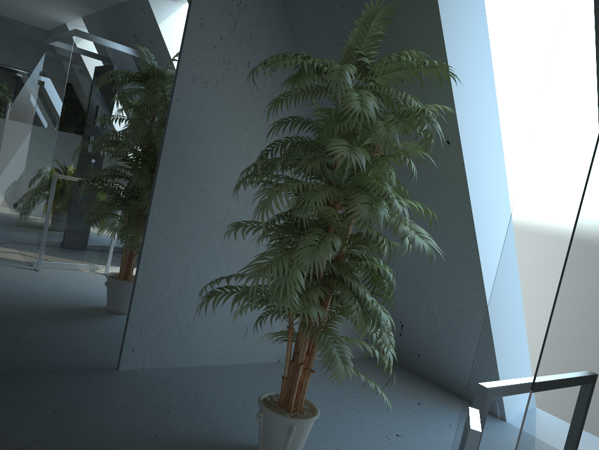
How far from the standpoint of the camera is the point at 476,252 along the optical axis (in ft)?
9.68

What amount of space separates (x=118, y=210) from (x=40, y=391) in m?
0.96

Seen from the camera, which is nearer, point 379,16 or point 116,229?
point 379,16

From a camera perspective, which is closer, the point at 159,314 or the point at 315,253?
the point at 315,253

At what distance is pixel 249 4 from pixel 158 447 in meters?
2.36

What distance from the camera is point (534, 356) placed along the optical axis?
650 mm

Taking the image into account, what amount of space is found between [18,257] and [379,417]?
2.16m

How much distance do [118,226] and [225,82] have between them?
1.00 meters

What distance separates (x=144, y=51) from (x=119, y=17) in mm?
191

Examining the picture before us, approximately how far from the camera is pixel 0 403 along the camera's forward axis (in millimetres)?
2359

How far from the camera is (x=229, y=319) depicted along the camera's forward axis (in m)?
3.37

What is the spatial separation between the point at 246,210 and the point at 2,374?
1565mm

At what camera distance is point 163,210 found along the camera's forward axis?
2954 mm

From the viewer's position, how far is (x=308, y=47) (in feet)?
10.4

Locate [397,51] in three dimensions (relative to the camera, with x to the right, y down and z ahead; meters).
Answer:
(0.49, -0.87, 2.67)

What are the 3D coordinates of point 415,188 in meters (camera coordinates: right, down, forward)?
(0.67, -0.21, 3.07)

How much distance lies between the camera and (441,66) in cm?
210

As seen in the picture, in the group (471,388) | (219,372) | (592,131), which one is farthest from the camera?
(219,372)

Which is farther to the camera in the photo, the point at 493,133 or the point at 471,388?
the point at 493,133

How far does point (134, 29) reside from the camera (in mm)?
2687

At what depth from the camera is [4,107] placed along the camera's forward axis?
2411 mm

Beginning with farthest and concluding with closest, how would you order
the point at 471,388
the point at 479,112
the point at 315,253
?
the point at 479,112, the point at 315,253, the point at 471,388

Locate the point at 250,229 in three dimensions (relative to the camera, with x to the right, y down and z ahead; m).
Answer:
(-0.19, 0.02, 2.11)
